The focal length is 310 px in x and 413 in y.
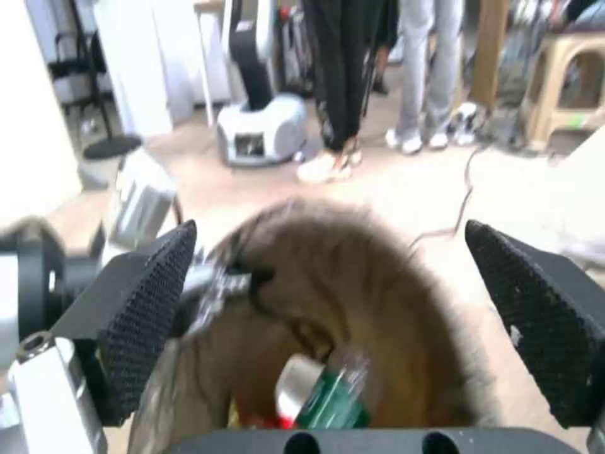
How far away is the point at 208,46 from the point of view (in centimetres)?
288.4

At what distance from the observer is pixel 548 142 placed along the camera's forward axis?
1.754 m

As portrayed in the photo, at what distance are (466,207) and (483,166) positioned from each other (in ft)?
1.369

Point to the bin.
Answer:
(353,284)

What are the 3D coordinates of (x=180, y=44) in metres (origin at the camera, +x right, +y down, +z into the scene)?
(-1.136, -1.250, 2.830)

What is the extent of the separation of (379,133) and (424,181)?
2.256 ft

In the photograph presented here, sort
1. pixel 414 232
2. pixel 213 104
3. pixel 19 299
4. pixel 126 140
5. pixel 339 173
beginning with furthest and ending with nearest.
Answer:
1. pixel 213 104
2. pixel 126 140
3. pixel 339 173
4. pixel 414 232
5. pixel 19 299

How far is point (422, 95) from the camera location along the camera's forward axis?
1772 mm

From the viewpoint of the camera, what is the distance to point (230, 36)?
5.520 feet

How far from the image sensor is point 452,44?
1.675 m

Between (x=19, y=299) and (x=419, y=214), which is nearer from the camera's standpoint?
(x=19, y=299)

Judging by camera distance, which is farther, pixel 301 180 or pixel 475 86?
pixel 475 86

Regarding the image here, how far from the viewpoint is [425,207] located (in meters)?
1.365

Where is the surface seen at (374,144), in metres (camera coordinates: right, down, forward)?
(0.462, -0.397, 2.010)

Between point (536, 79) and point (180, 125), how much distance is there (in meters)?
2.609

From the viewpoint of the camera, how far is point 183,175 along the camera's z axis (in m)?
1.844

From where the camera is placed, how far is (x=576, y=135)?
5.775ft

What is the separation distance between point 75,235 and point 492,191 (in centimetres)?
191.4
